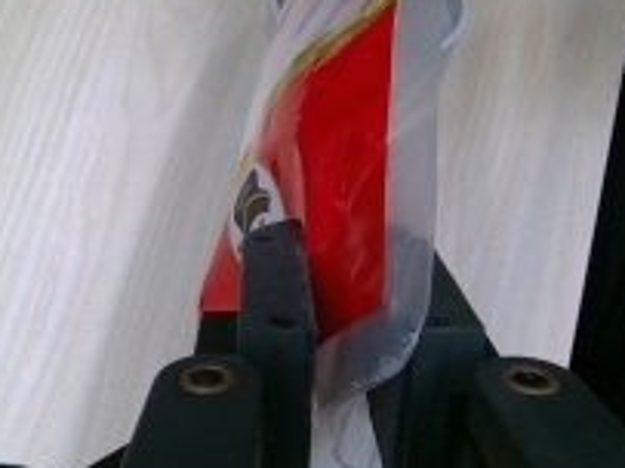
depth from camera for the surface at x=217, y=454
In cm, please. Roughly 6.4 centimetres.
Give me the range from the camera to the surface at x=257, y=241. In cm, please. Close to 11.3 centimetres.
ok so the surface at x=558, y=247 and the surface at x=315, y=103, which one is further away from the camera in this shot The surface at x=558, y=247.
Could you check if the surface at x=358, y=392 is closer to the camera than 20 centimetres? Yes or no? Yes
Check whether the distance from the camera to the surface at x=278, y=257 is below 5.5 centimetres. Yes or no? No
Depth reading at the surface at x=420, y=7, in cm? Its depth is about 9.9 centimetres.
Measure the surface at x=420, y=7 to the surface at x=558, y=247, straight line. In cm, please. It comes to 28.5 centimetres.
